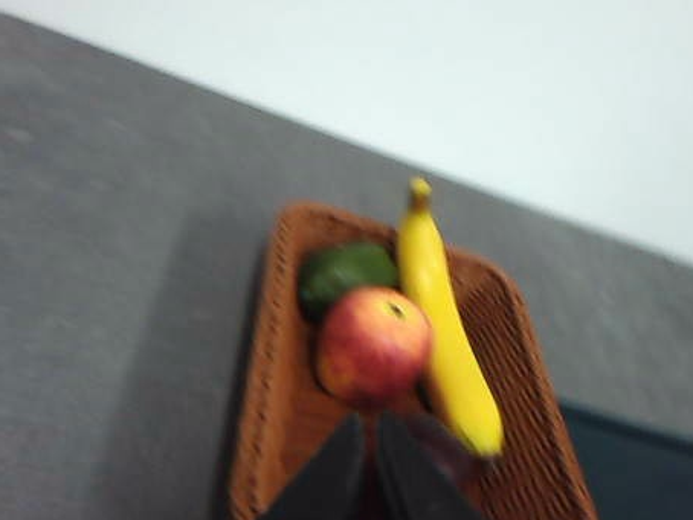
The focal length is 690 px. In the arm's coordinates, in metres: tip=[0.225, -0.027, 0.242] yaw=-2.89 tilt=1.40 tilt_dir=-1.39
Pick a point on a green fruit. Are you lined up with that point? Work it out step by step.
Green fruit: at (336, 270)
Going straight down, the gripper lands: below the image
Gap right in the image ≈ 0.032 m
Gap up in the image ≈ 0.302 m
Image right, in the arm's axes = (cos(yaw), sin(yaw)) = (cos(-2.89), sin(-2.89)) = (-0.969, -0.249)
Image up, in the arm's axes = (-sin(yaw), cos(yaw)) = (0.249, -0.969)
Move = gap right * image right + gap up * image up = 0.032 * (-0.969, -0.249) + 0.302 * (0.249, -0.969) = (0.044, -0.301) m
Target = tip + move = (0.225, -0.027) + (0.044, -0.301) = (0.269, -0.328) m
Length of the move = sqrt(0.044^2 + (-0.301)^2) = 0.304 m
Lined up (within 0.02 m)? 0.304 >= 0.02, so no
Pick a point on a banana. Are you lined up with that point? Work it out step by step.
Banana: at (461, 400)
Going straight down, the gripper lands: below the image
Gap right in the image ≈ 0.125 m
Gap up in the image ≈ 0.233 m
Image right, in the arm's axes = (cos(yaw), sin(yaw)) = (cos(-2.89), sin(-2.89)) = (-0.969, -0.249)
Image up, in the arm's axes = (-sin(yaw), cos(yaw)) = (0.249, -0.969)
Move = gap right * image right + gap up * image up = 0.125 * (-0.969, -0.249) + 0.233 * (0.249, -0.969) = (-0.063, -0.257) m
Target = tip + move = (0.225, -0.027) + (-0.063, -0.257) = (0.162, -0.284) m
Length of the move = sqrt((-0.063)^2 + (-0.257)^2) = 0.265 m
Lined up (within 0.02 m)? 0.265 >= 0.02, so no
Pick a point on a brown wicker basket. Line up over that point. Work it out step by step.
Brown wicker basket: at (533, 494)
Going straight down, the gripper lands: below the image
Gap right in the image ≈ 0.169 m
Gap up in the image ≈ 0.185 m
Image right, in the arm's axes = (cos(yaw), sin(yaw)) = (cos(-2.89), sin(-2.89)) = (-0.969, -0.249)
Image up, in the arm's axes = (-sin(yaw), cos(yaw)) = (0.249, -0.969)
Move = gap right * image right + gap up * image up = 0.169 * (-0.969, -0.249) + 0.185 * (0.249, -0.969) = (-0.118, -0.221) m
Target = tip + move = (0.225, -0.027) + (-0.118, -0.221) = (0.107, -0.248) m
Length of the move = sqrt((-0.118)^2 + (-0.221)^2) = 0.251 m
Lined up to begin with (within 0.02 m)? 0.251 >= 0.02, so no
